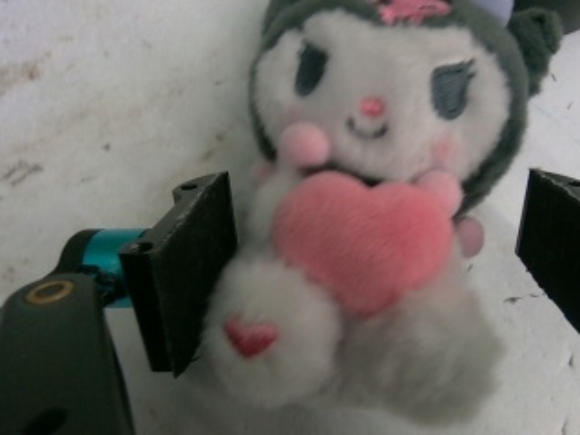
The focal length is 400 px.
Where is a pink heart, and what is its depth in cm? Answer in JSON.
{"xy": [367, 238], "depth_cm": 6.2}
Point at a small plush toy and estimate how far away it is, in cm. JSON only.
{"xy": [396, 80], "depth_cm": 7.4}
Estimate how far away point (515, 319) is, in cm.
12.0
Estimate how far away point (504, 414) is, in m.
0.11
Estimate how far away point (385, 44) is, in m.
0.08
